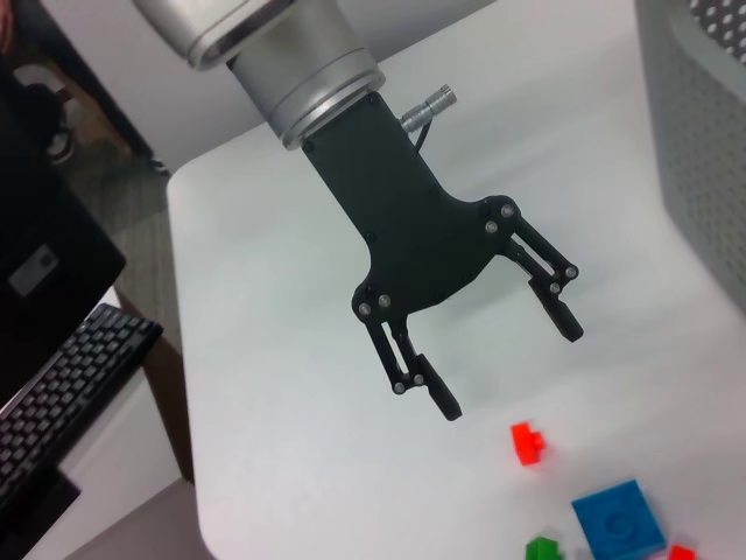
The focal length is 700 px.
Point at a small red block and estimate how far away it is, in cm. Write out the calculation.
Location: (527, 442)
Endpoints: (522, 422), (535, 463)
Size in pixels = sqrt((535 - 522)^2 + (463 - 422)^2) = 43 px
True size ≈ 2.1 cm
Depth = focal length * true size / size in pixels = 700 * 2.1 / 43 = 34.2 cm
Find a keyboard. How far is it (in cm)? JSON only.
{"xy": [71, 385], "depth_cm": 81.3}
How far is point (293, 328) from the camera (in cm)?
48.6
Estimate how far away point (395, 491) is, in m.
0.38
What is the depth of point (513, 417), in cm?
38.2
